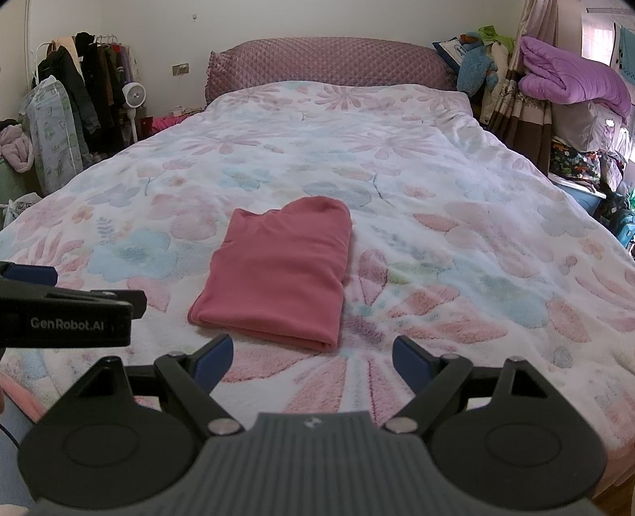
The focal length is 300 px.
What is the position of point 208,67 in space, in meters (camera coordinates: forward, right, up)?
(1.956, -0.862, 1.537)

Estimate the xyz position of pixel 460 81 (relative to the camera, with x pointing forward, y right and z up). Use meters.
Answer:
(1.687, 1.009, 1.245)

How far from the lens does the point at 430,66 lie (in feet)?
5.717

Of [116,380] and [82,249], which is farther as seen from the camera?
[82,249]

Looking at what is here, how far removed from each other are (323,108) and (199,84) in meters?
1.425

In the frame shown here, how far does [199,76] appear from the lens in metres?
2.182

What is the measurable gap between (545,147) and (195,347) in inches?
80.67

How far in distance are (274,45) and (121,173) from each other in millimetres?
1730

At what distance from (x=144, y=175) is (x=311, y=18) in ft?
6.707

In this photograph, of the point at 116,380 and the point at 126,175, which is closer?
the point at 116,380

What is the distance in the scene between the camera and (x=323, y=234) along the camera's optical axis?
426 millimetres

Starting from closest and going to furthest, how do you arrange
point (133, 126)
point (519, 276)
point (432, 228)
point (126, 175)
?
1. point (519, 276)
2. point (432, 228)
3. point (126, 175)
4. point (133, 126)

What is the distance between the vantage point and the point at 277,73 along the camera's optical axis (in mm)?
1880

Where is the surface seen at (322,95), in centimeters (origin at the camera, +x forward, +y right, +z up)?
(168.9, 3.3, 100.8)

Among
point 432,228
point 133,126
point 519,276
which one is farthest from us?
point 133,126

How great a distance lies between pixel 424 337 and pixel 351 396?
122mm

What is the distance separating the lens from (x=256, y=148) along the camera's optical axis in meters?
0.964

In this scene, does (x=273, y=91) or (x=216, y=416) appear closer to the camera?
(x=216, y=416)

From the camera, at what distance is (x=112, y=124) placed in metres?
1.840

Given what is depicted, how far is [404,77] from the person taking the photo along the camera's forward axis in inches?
69.92

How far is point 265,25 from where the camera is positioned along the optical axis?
1.916 metres

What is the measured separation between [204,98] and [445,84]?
1.992m

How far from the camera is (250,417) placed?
242 millimetres
